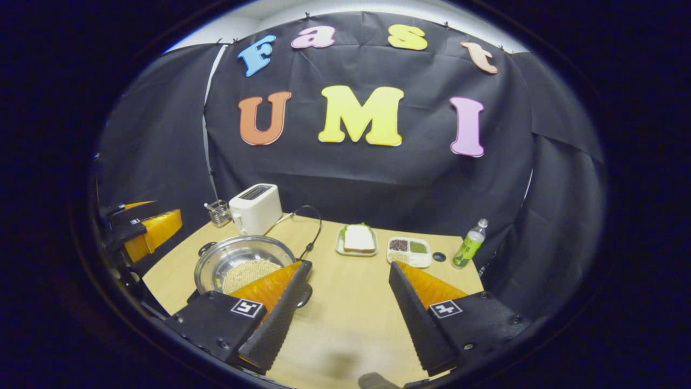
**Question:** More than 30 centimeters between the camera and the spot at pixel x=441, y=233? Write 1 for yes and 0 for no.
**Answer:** 1

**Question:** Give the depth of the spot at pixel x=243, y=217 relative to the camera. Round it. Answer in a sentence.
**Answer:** The camera sees the spot at pixel x=243, y=217 at a depth of 54 centimeters.

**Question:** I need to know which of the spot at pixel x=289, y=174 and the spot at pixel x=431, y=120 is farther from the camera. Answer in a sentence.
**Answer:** Depth comparison of the spot at pixel x=289, y=174 and the spot at pixel x=431, y=120: the farther is the spot at pixel x=289, y=174.

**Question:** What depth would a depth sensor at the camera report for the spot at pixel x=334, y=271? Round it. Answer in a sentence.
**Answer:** In camera coordinates, the spot at pixel x=334, y=271 has a depth of 50 centimeters.

